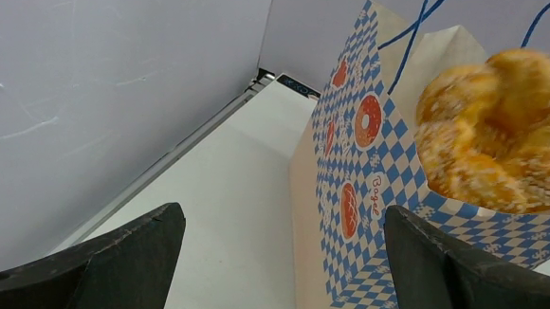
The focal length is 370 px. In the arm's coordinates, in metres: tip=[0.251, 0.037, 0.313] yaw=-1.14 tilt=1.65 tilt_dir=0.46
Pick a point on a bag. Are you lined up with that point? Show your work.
Bag: pixel (356, 167)
Spot straight below the gripper: below the image
Gap right in the image ≈ 0.087 m
Gap up in the image ≈ 0.138 m
Image right, in the arm's axes = (cos(yaw), sin(yaw)) = (cos(-1.14), sin(-1.14)) = (0.418, -0.909)
Image up, in the arm's axes = (-sin(yaw), cos(yaw)) = (0.909, 0.418)
Move = gap right × image right + gap up × image up = 0.087 × (0.418, -0.909) + 0.138 × (0.909, 0.418) = (0.162, -0.021) m
Target = tip + move = (0.251, 0.037) + (0.162, -0.021) = (0.413, 0.016) m
Distance to move = √(0.162² + (-0.021)²) = 0.163 m
Lined up (within 0.02 m)? 0.163 ≥ 0.02, so no
